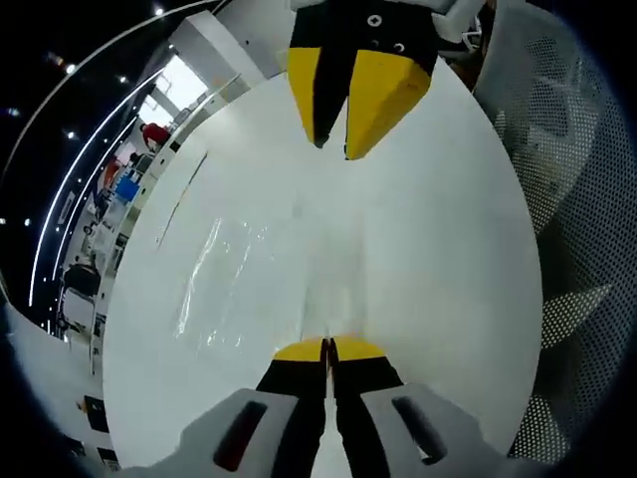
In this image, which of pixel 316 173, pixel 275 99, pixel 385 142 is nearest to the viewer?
pixel 385 142

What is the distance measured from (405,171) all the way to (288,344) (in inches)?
7.15

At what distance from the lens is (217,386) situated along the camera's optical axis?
159 mm

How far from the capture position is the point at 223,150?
433 millimetres

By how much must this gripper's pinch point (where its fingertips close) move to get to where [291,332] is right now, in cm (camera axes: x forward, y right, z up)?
(3.3, -2.3, -2.4)

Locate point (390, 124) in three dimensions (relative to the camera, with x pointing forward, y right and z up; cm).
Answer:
(7.7, 2.8, 4.9)

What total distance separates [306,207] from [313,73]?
0.144 m

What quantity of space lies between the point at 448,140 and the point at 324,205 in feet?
0.483

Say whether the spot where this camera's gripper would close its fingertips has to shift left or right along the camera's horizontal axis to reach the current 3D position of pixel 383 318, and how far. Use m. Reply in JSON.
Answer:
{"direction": "right", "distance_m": 0.044}

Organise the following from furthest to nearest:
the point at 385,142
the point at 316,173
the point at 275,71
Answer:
the point at 275,71
the point at 316,173
the point at 385,142

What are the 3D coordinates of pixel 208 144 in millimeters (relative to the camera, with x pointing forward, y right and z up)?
(549, -364, 300)

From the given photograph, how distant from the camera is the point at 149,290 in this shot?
0.324 metres

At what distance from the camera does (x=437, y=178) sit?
160mm

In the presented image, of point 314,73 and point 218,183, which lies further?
point 218,183

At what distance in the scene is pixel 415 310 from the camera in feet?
0.413

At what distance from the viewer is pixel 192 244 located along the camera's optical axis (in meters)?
0.295

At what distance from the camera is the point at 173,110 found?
358.2 centimetres

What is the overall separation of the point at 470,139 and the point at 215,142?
613mm

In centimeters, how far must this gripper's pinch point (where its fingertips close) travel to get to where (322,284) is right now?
4.4

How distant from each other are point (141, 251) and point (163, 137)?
137.57 inches

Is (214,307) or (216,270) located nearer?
(214,307)

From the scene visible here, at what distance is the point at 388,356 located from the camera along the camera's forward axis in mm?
119

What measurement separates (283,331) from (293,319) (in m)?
0.014

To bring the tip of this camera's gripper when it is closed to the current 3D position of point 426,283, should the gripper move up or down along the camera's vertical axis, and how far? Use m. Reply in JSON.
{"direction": "up", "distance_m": 0.021}

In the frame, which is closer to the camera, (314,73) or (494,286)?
(314,73)

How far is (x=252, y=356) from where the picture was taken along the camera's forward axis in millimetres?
161

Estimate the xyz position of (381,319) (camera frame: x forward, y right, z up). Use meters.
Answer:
(0.133, 0.040, -0.054)
